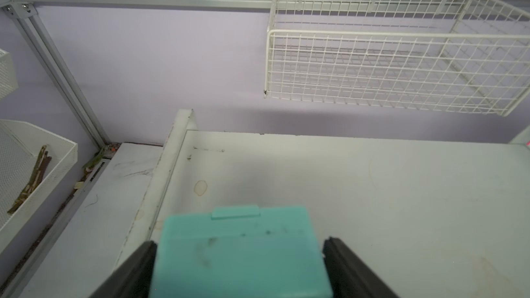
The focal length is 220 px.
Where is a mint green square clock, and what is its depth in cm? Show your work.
Location: (240, 271)
Endpoints: (154, 266), (324, 266)
Size in the image = 324 - 154 = 170 px
Physical size: about 5.7 cm
Distance = focal length * physical size / size in the image = 220 * 5.7 / 170 = 7.4 cm
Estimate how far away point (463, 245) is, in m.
0.13
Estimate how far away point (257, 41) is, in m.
0.40
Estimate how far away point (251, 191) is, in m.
0.16
